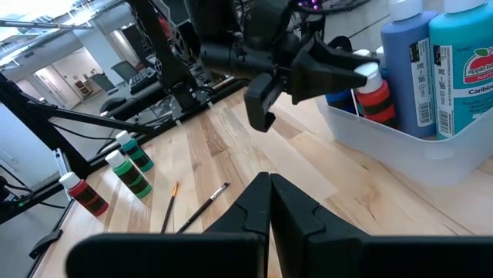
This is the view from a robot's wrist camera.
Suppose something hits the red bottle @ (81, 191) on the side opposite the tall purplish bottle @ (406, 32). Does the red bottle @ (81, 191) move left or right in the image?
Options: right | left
right
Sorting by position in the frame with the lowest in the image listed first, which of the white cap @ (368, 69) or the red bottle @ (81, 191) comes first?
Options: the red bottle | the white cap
the red bottle
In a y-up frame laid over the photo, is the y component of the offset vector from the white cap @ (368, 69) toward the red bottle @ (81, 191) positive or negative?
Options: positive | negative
negative
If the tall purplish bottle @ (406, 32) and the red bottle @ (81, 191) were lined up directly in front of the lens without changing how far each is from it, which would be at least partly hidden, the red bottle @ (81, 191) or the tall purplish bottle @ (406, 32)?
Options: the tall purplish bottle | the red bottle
the red bottle
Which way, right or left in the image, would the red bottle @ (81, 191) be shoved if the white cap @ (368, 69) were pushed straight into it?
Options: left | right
left
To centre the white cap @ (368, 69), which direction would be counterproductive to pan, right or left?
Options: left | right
left
